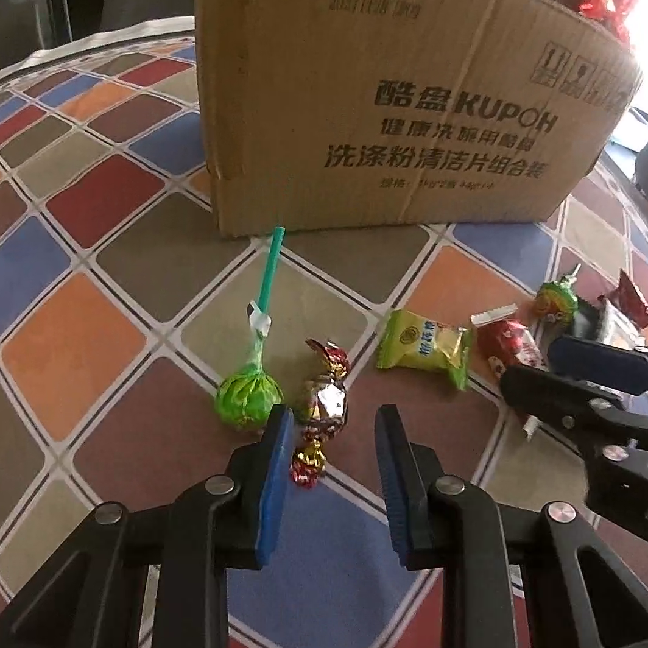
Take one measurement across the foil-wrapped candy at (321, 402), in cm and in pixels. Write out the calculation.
Actual span ≈ 5.5 cm
Edge pixels: (316, 482), (325, 343)
Apparent span = √((325 - 316)² + (482 - 343)²) = 139 px
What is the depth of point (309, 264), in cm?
18.9
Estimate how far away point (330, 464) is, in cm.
14.1
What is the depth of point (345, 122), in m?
0.137
